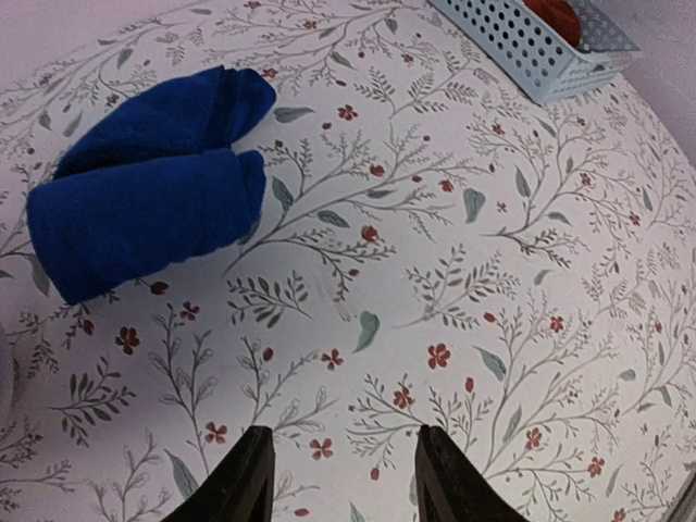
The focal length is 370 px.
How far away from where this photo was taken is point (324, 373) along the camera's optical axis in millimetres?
213

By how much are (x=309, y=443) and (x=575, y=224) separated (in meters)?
0.280

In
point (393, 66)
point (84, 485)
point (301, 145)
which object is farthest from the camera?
point (393, 66)

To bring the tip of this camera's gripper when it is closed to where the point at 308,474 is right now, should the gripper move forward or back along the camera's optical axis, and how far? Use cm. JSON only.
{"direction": "forward", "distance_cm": 9.6}

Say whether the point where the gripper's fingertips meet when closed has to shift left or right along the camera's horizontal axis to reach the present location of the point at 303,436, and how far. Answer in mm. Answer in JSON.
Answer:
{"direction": "left", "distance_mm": 24}

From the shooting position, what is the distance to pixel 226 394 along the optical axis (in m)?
0.200

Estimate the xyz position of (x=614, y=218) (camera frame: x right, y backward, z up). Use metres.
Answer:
(0.270, -0.301, 0.038)

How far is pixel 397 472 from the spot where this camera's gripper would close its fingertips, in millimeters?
134

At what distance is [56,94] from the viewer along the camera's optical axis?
0.259 meters

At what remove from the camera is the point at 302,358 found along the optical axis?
215mm

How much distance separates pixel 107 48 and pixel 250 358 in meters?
0.343

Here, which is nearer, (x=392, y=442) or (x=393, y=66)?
(x=392, y=442)

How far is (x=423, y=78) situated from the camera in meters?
0.322

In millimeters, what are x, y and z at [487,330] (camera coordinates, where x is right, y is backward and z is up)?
(98, -239, -51)

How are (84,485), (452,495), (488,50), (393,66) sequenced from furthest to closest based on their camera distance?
(488,50) > (393,66) > (84,485) > (452,495)

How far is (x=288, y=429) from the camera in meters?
0.198

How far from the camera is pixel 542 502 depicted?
19.7 cm

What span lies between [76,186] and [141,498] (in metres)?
0.184

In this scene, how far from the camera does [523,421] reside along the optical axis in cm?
21.8

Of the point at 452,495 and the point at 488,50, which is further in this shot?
the point at 488,50

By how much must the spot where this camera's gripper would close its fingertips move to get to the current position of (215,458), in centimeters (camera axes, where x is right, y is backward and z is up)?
(-7.5, -9.1, -6.6)

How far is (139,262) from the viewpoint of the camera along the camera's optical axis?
0.628 feet

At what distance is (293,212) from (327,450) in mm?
155

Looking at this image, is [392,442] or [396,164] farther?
[396,164]

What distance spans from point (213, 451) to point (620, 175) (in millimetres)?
455

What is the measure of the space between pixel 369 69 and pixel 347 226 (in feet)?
0.551

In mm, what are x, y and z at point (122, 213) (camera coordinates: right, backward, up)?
(-116, -169, 22)
